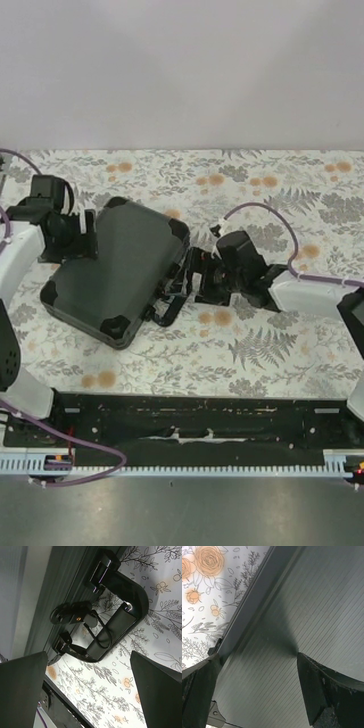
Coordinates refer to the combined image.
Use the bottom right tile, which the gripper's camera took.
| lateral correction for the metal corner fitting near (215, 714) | left by 49 mm |
